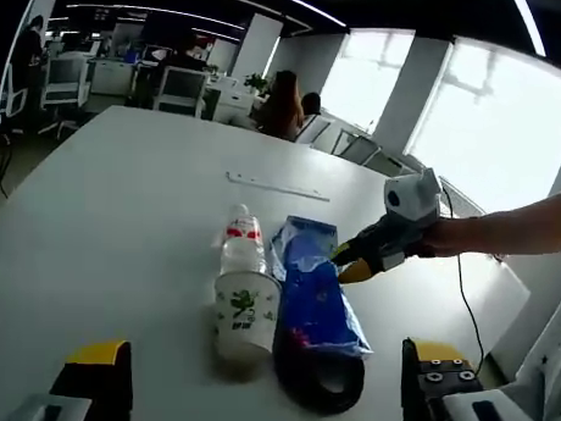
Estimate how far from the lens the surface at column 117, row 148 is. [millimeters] 534 mm from the camera.
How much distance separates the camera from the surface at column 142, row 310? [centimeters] I'd say 22.9 cm.
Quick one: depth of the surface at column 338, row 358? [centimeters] The depth is 27.0 cm.
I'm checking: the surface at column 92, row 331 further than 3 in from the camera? Yes
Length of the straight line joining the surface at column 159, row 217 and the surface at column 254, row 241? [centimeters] Best guess: 16.8 cm.
